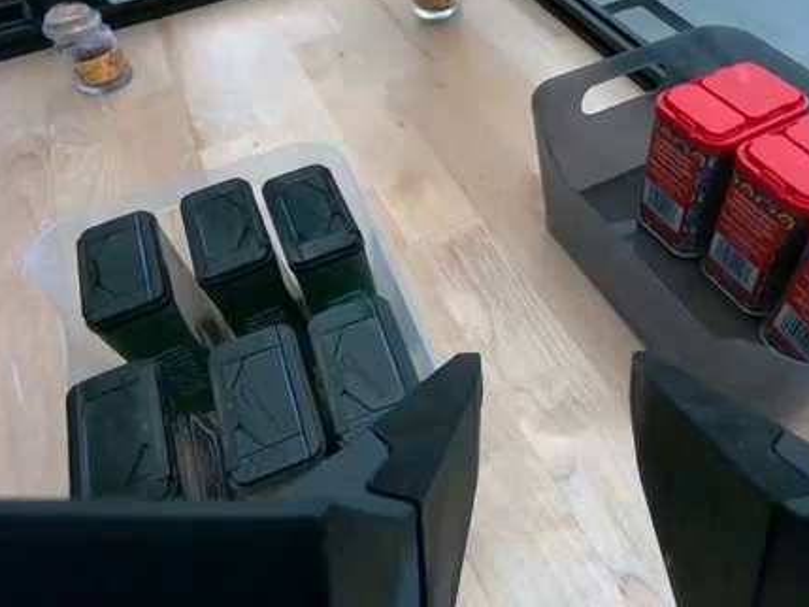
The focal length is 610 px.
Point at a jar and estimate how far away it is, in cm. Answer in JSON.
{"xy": [76, 31], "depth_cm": 43.9}
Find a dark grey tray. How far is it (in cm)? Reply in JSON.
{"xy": [676, 308], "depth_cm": 25.2}
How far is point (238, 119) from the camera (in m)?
0.444
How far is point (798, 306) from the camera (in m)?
0.268
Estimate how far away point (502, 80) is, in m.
0.461
